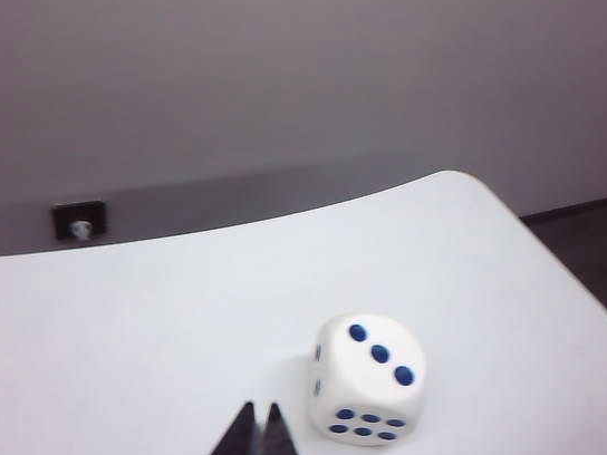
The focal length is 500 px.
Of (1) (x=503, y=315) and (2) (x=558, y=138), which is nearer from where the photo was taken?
(1) (x=503, y=315)

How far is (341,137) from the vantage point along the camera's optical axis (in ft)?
3.51

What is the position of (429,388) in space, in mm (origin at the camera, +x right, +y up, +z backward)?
(121, -155, -490)

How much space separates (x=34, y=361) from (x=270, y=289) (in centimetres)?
22.1

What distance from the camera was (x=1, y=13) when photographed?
2.089 ft

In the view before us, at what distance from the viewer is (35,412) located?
1.304 feet

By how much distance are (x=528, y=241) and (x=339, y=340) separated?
1.312 feet

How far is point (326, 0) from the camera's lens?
816 millimetres

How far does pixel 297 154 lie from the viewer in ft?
3.44

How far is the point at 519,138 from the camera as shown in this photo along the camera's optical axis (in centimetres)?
134.5

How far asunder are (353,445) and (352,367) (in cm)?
9.1

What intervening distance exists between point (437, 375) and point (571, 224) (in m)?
1.55

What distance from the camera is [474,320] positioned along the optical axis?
1.853ft

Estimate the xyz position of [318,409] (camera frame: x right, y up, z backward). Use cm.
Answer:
(1.2, -14.8, -41.4)

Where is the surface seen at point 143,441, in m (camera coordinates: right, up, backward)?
(-0.125, -0.167, -0.401)

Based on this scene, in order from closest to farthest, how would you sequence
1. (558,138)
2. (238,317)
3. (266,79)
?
(238,317), (266,79), (558,138)

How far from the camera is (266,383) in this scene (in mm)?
457

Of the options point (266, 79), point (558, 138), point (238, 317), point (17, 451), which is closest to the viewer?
point (17, 451)

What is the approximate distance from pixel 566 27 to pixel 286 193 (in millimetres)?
713

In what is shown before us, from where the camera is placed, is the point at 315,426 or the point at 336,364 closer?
the point at 336,364

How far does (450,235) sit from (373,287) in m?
0.15

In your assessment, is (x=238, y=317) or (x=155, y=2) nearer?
(x=238, y=317)

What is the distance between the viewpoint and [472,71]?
108.6 centimetres
